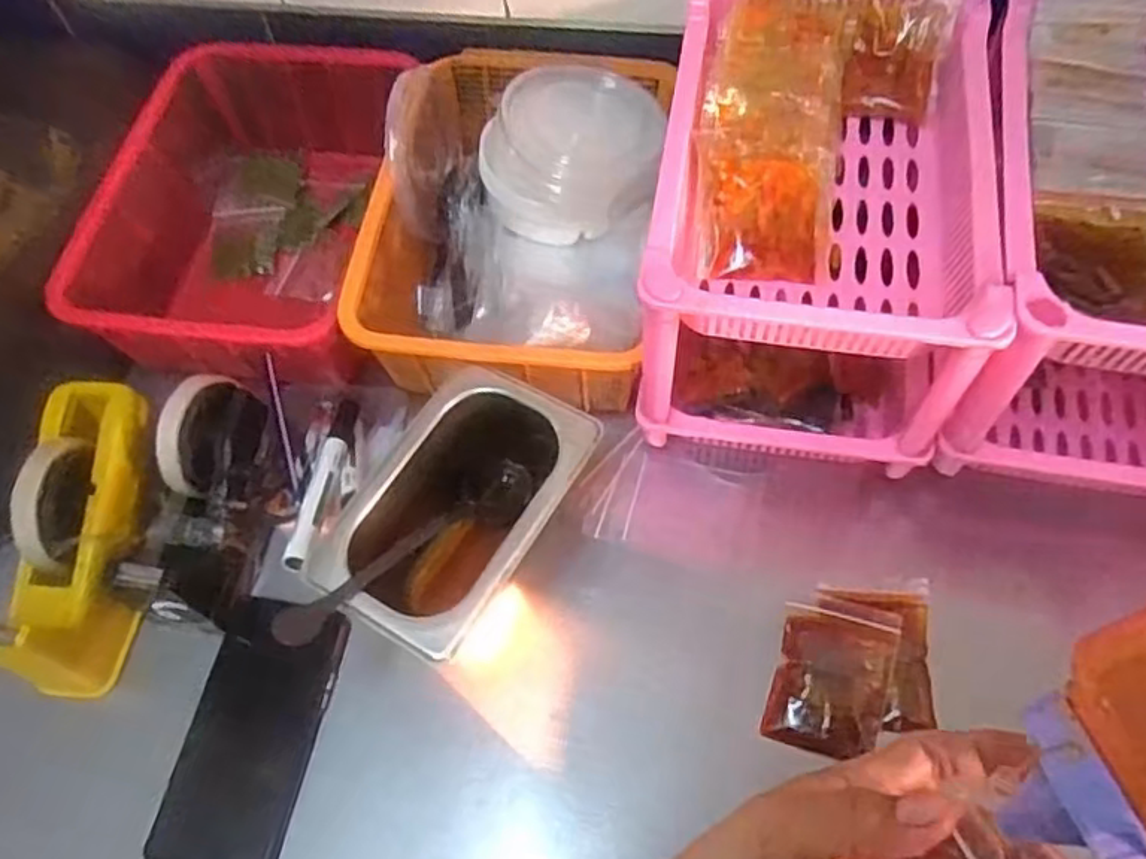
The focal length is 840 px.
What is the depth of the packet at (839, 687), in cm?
53.5
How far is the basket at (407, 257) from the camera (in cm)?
66.2
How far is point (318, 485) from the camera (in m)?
0.557
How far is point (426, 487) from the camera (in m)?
0.498
